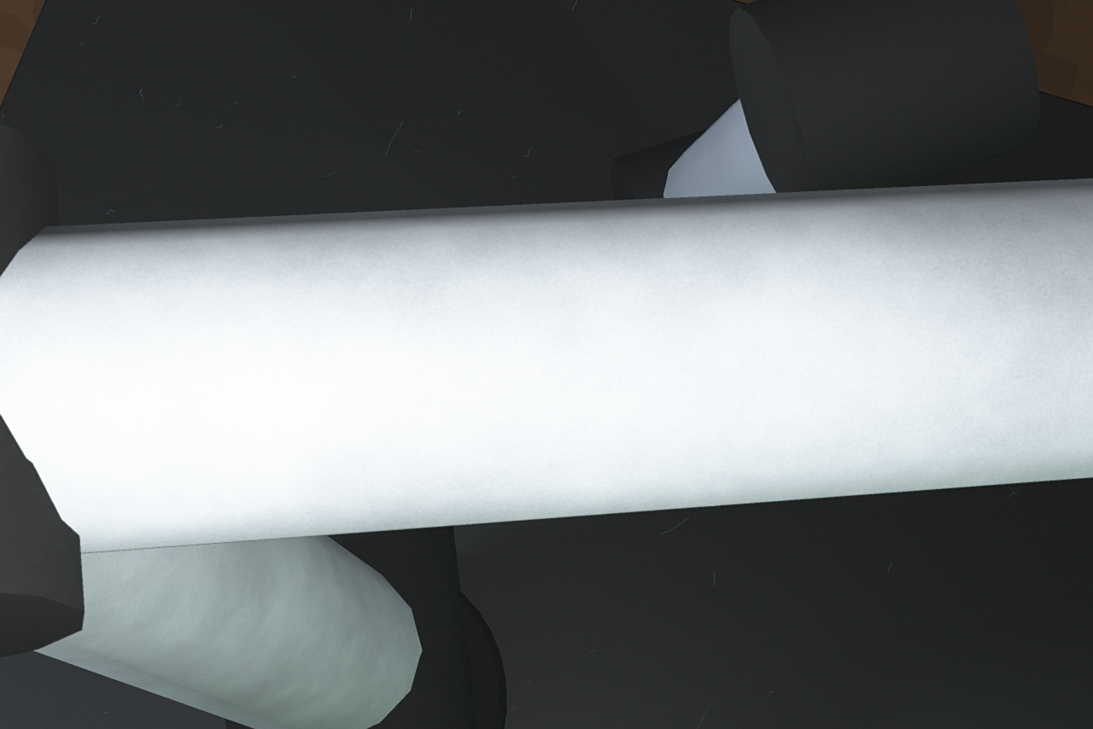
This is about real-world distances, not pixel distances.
From pixel (324,96) to pixel (648,195) it is 0.245 m.
The straight-line distance between pixel (961,107) and pixel (632,193) is 0.372 m.
The vector from pixel (12,552) to pixel (794,492) has a length of 0.203 m.
Pixel (12,552) is at a depth of 0.519 m.
Pixel (324,96) lies at roughly 1.261 m from the camera.
